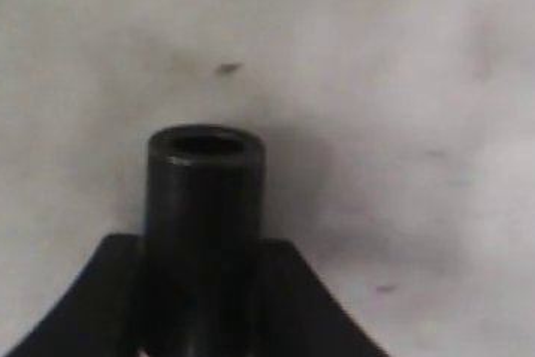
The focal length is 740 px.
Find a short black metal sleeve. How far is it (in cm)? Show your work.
Location: (208, 193)
Edges: (144, 244), (255, 252)
Span in pixels = sqrt((255 - 144)^2 + (252 - 244)^2) = 111 px
Real span ≈ 1.6 cm
Distance = focal length * real span / span in pixels = 740 * 1.6 / 111 = 10.7 cm
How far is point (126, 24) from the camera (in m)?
0.123
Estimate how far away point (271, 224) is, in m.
0.129
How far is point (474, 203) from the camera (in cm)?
13.0
